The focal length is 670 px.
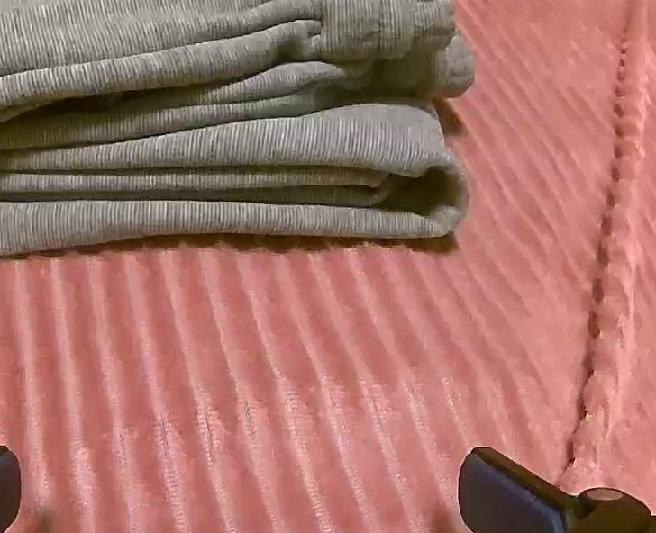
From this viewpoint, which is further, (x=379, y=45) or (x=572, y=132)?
(x=572, y=132)

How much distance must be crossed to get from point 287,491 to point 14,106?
0.113m

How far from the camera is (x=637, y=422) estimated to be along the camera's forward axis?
181 millimetres

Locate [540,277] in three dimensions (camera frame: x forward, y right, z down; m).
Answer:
(0.208, 0.068, 0.003)

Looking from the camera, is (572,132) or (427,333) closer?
(427,333)

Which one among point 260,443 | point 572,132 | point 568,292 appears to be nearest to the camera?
point 260,443

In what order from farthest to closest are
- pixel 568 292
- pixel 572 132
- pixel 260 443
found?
pixel 572 132 > pixel 568 292 > pixel 260 443

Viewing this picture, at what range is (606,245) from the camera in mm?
223

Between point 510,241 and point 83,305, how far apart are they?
135mm

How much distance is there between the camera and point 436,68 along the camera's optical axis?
0.200 metres

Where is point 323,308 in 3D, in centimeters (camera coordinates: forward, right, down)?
(18.2, -0.1, 1.1)

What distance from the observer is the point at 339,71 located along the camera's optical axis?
18.2 centimetres

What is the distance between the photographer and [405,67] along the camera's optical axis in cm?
19.2

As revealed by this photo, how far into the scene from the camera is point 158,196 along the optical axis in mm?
177

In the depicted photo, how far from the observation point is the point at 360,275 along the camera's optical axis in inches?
7.56

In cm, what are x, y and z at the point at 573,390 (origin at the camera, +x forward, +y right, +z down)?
(18.3, 7.2, 3.5)

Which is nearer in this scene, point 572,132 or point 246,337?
point 246,337

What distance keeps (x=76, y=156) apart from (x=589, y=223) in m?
0.175

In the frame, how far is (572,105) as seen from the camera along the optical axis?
0.289m

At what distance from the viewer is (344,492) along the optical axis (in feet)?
0.495

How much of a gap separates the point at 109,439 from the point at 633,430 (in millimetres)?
145

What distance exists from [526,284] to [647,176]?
0.112 m
